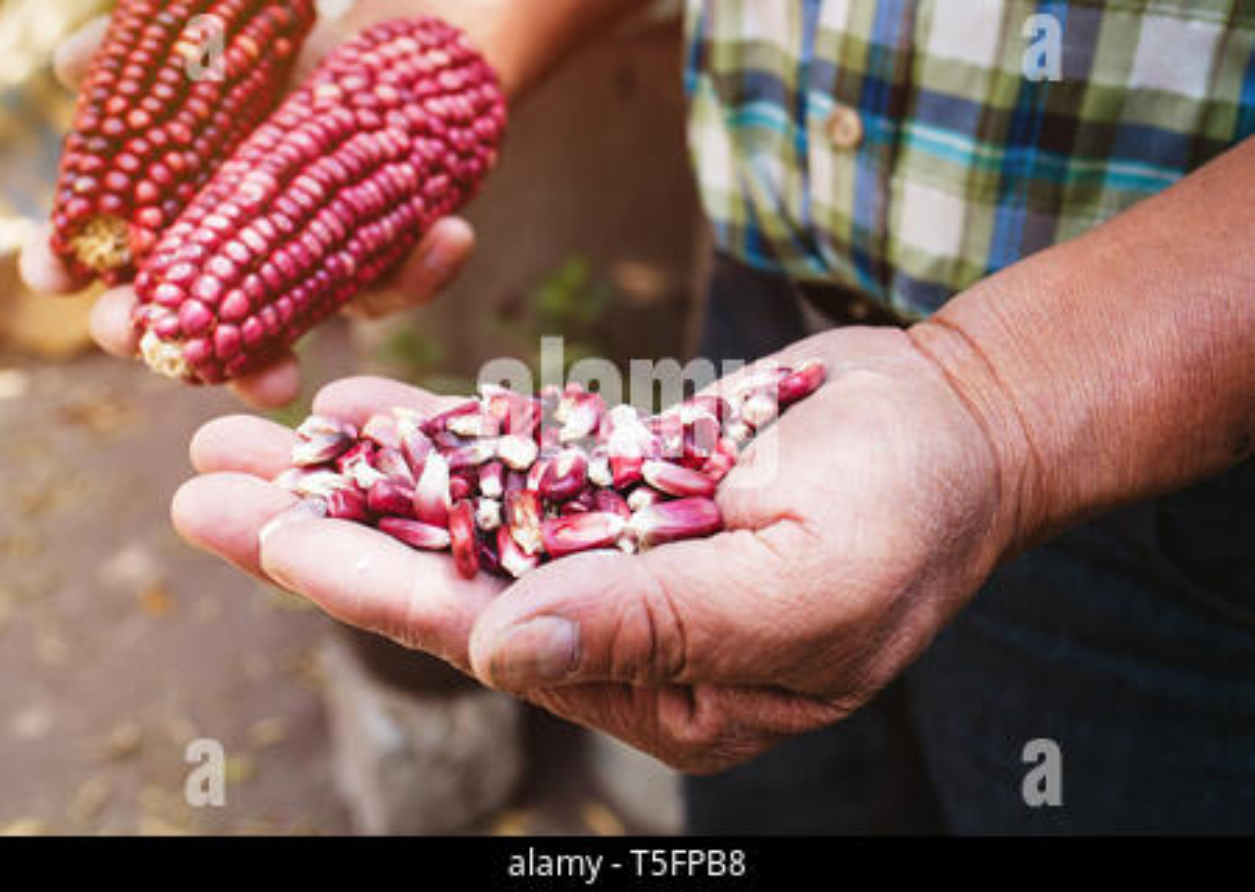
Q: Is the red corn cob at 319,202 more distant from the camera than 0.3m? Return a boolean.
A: true
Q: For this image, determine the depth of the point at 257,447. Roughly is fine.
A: 0.33m
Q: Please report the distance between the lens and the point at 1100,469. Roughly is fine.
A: 0.31m
